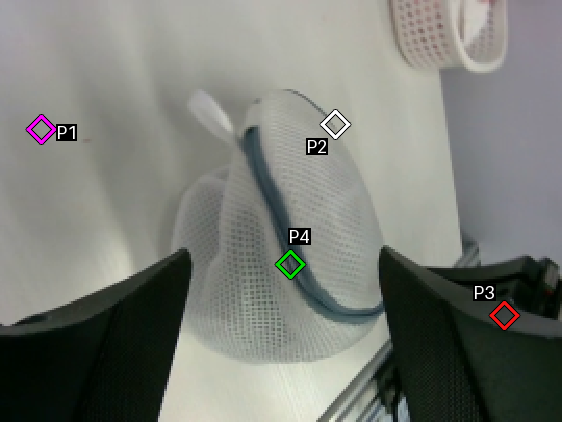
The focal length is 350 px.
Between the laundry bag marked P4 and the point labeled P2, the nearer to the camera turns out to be the laundry bag marked P4.
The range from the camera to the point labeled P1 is twenty centimetres.
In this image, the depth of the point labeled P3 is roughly eight centimetres.
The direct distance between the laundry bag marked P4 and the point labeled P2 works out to twenty-five centimetres.
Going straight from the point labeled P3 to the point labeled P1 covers twenty-four centimetres.
